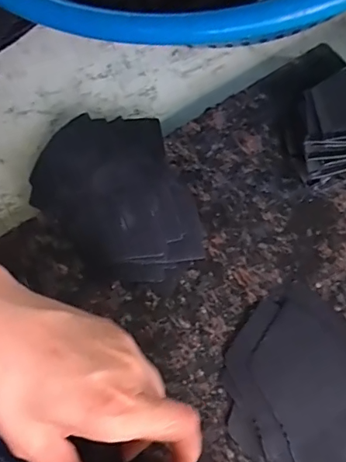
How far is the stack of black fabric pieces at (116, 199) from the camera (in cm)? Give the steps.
Endpoints: (29, 203), (194, 203)
Actual span ≈ 12.8 cm
Apparent span = 194 − 29 = 165 px
Focal length ≈ 460 px
Depth = focal length × actual span ÷ apparent span = 460 × 12.8 ÷ 165 = 35.7 cm
